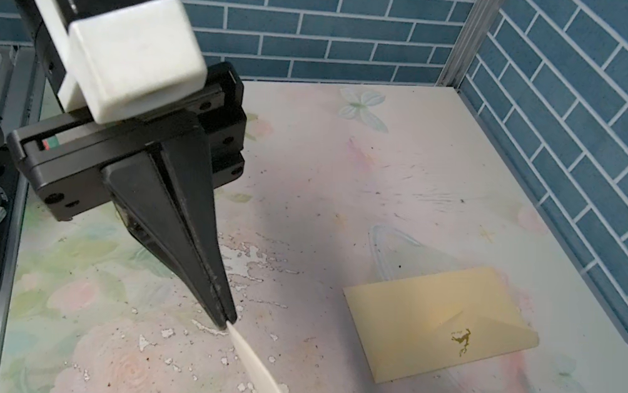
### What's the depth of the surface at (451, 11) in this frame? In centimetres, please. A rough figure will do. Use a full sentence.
The z-distance from the camera to the surface at (451, 11) is 82 centimeters.

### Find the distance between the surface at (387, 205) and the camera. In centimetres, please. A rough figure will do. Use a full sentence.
The depth of the surface at (387, 205) is 61 centimeters.

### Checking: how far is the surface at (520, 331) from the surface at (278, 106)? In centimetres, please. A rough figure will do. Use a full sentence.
From the surface at (520, 331) to the surface at (278, 106) it is 46 centimeters.

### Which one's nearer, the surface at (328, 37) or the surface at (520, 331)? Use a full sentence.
Looking at the surface at (328, 37) and the surface at (520, 331), what sits nearer the lens is the surface at (520, 331).

